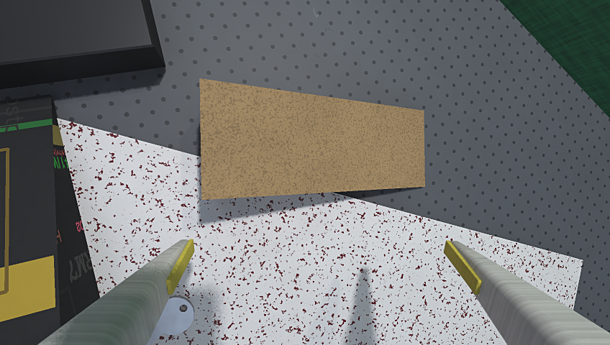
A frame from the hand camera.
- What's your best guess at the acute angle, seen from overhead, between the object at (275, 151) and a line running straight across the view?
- approximately 1 deg
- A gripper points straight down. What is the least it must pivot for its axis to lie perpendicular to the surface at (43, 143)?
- approximately 21 deg
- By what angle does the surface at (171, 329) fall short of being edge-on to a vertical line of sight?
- approximately 90 deg
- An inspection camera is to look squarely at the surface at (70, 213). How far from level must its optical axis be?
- approximately 0 deg
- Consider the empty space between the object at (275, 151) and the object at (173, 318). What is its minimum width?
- approximately 56 millimeters
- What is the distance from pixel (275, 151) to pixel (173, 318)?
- approximately 103 millimeters
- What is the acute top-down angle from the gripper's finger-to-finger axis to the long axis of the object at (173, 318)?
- approximately 56 deg
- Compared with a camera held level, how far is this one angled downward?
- approximately 76 deg
